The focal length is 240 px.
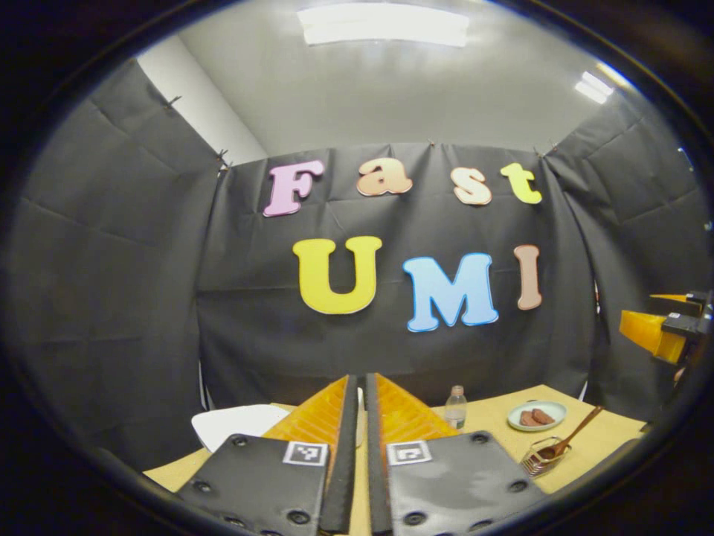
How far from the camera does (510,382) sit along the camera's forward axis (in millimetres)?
749

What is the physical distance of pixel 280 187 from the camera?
3.717ft

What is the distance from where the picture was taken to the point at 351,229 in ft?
3.216

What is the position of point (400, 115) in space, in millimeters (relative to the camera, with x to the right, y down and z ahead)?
(472, -1939, 2120)

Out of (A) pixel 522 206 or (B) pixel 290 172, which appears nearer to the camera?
(A) pixel 522 206

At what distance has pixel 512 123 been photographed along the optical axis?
5.638 feet

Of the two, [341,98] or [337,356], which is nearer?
[337,356]

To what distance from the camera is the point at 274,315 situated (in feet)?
2.999

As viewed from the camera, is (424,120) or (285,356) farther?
(424,120)

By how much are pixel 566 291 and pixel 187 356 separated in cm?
172.1

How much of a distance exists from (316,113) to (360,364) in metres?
2.895

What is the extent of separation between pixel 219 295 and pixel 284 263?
0.361 m

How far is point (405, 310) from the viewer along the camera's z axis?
0.866 m

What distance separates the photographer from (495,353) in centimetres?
78.2

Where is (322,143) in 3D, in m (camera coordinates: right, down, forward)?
(-0.468, -1.877, 2.734)

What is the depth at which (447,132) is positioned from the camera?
2188mm

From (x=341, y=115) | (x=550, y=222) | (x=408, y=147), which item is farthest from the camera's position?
(x=341, y=115)

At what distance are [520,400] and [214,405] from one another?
1.412m

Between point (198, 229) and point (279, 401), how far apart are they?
3.361ft

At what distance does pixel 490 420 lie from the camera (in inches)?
21.12

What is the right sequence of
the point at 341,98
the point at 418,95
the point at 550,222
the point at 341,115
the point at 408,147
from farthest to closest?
the point at 341,115
the point at 341,98
the point at 418,95
the point at 408,147
the point at 550,222

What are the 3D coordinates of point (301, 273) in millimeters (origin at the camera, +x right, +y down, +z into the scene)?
(-223, 25, 936)

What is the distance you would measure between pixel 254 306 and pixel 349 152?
3.269 ft
